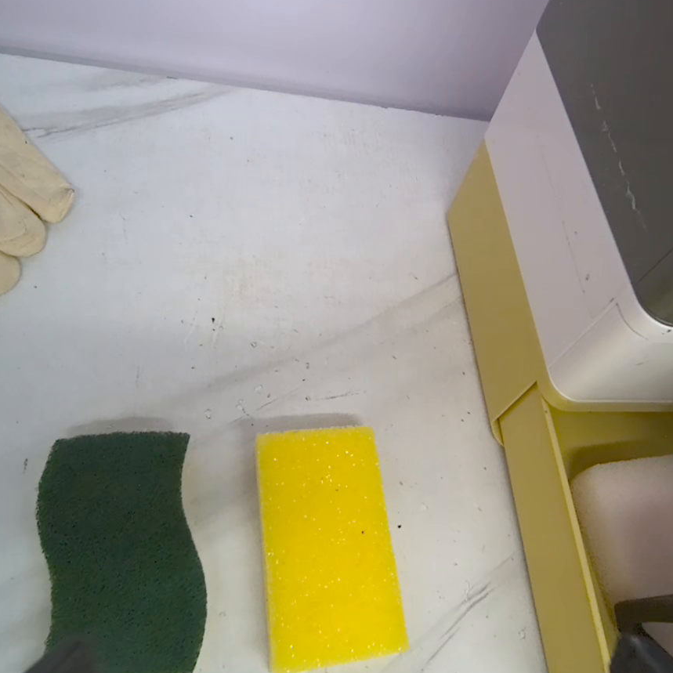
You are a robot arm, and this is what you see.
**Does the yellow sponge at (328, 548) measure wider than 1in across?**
yes

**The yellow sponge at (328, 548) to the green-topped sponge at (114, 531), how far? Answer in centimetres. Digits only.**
10.5

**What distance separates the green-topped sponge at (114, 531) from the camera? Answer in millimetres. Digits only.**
257

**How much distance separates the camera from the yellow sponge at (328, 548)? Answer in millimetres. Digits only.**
278

